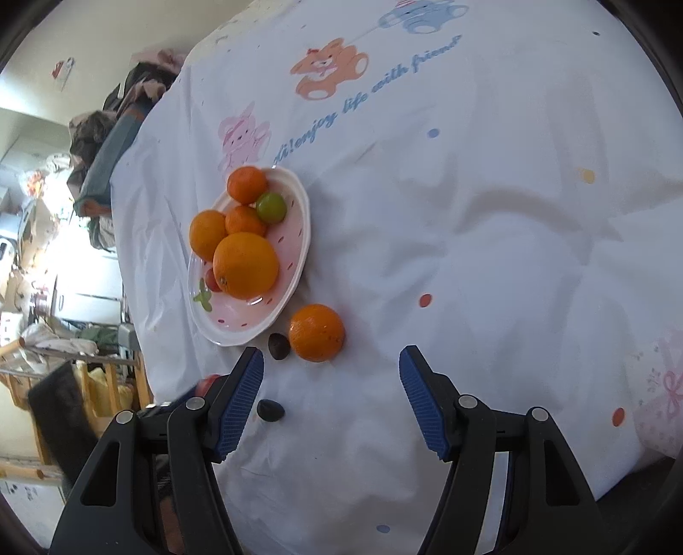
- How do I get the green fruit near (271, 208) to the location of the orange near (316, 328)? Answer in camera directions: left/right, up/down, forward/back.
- 0.049 metres to the right, then 0.105 metres down, then 0.069 metres back
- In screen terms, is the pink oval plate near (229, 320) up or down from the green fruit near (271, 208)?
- down
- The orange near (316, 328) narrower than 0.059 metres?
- yes
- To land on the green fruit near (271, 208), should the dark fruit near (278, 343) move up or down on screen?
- up
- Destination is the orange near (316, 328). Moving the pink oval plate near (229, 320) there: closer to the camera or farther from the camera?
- closer
